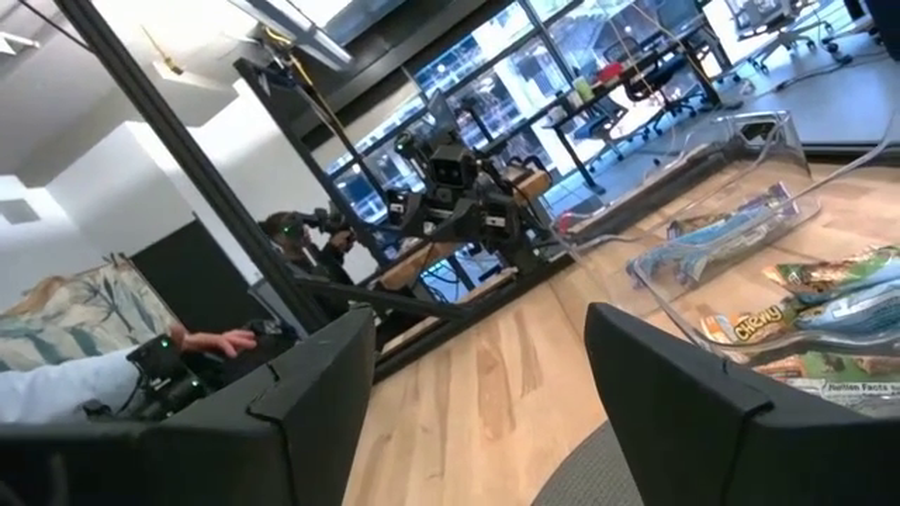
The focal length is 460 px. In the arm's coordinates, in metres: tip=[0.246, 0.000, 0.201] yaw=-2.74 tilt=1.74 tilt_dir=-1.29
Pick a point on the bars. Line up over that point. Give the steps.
Bars: pixel (788, 301)
Going straight down, the gripper lands: below the picture
Gap right in the picture: about 0.161 m
Gap up in the picture: about 0.216 m
Picture right, in the arm's axes = (cos(yaw), sin(yaw)) = (cos(-2.74), sin(-2.74)) = (-0.920, -0.391)
Picture up, in the arm's axes = (-sin(yaw), cos(yaw)) = (0.391, -0.920)
Move = gap right * picture right + gap up * picture up = 0.161 * (-0.920, -0.391) + 0.216 * (0.391, -0.920) = (-0.064, -0.262) m
Goal = tip + move = (0.246, 0.000) + (-0.064, -0.262) = (0.182, -0.262) m
Distance to move = sqrt((-0.064)^2 + (-0.262)^2) = 0.270 m
Lined up before the move (within 0.02 m)? 0.270 >= 0.02, so no
